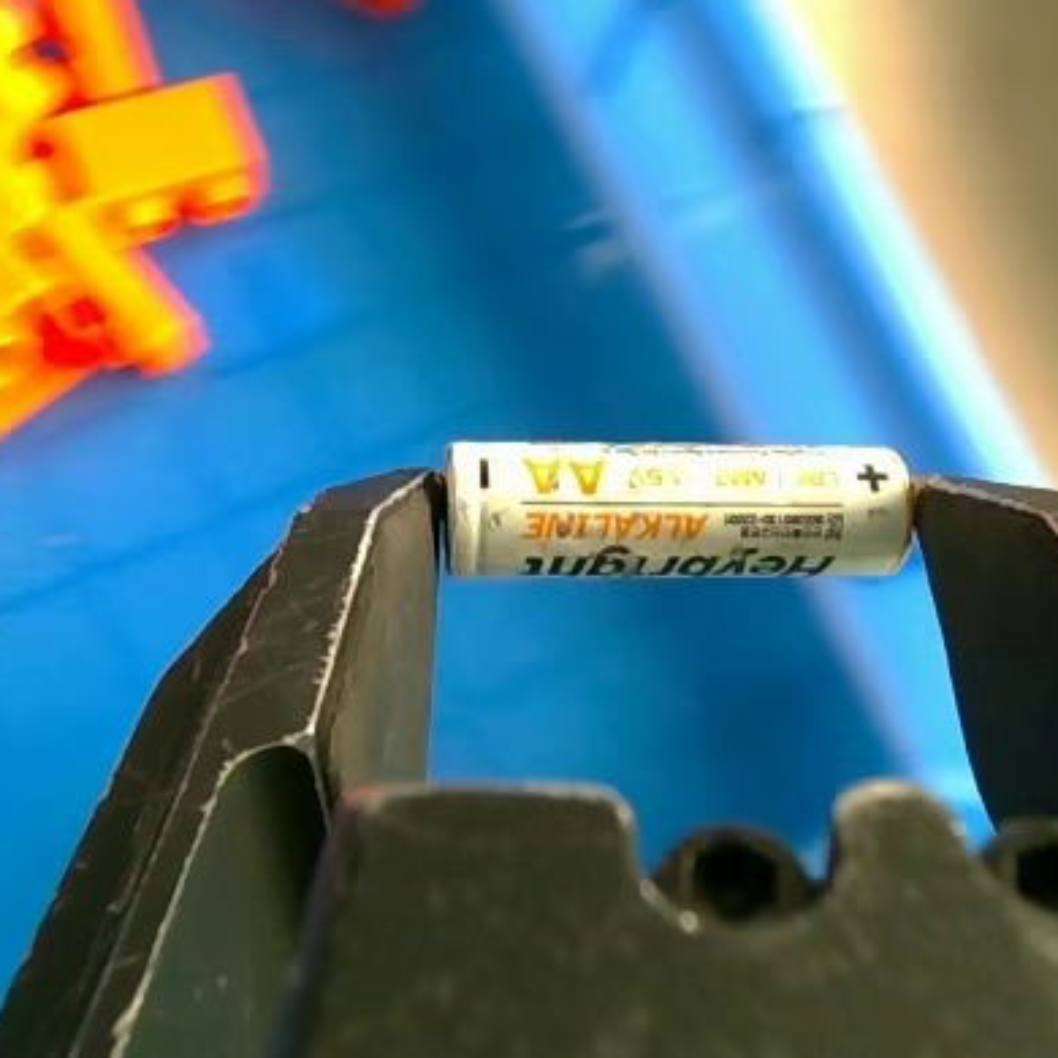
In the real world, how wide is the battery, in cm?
1.3 cm
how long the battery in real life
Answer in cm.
4.6 cm
